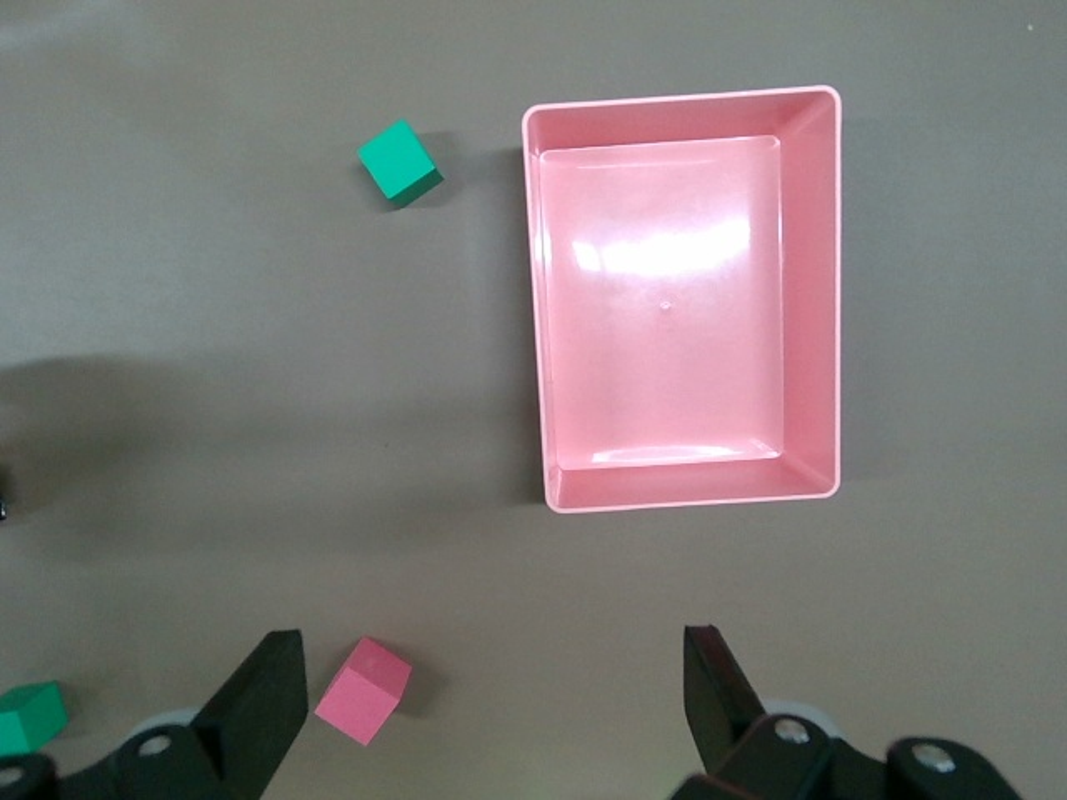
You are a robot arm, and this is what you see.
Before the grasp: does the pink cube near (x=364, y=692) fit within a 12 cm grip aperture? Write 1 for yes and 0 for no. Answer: 1
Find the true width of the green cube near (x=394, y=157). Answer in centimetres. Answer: approx. 4.9 cm
